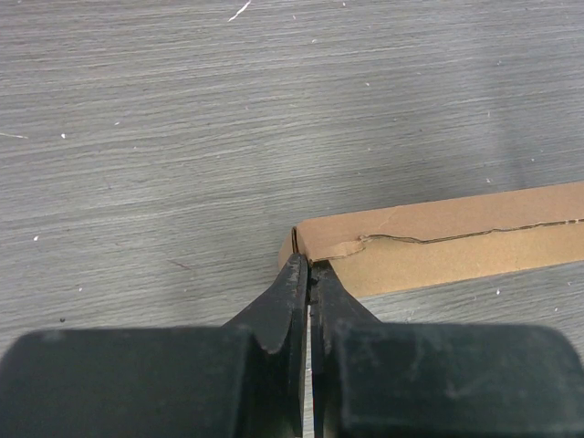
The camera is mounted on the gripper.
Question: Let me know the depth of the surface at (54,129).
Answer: Approx. 28.4 centimeters

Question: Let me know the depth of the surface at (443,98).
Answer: Approx. 31.0 centimeters

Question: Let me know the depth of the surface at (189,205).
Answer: Approx. 28.2 centimeters

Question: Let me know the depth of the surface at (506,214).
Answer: Approx. 15.6 centimeters

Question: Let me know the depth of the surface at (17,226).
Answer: Approx. 27.2 centimeters

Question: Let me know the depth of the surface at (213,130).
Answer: Approx. 29.2 centimeters

